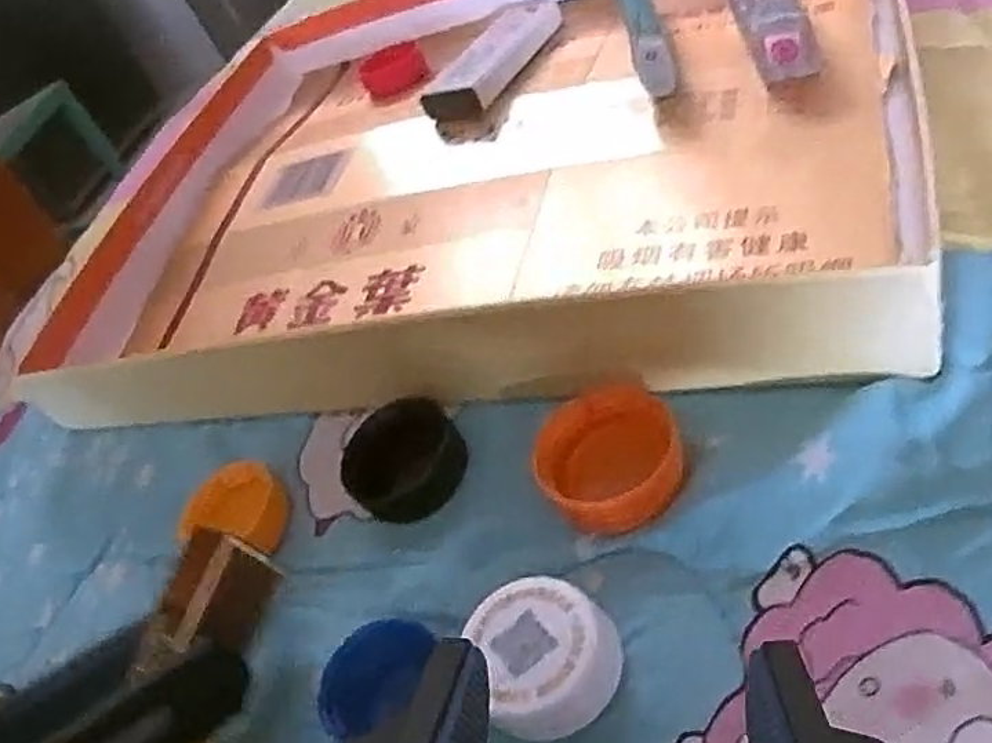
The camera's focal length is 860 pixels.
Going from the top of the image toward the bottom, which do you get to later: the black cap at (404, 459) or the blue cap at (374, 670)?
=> the blue cap
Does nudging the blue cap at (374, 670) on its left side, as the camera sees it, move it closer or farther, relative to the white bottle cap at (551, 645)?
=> closer
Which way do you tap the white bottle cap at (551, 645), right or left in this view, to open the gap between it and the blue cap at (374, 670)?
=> right
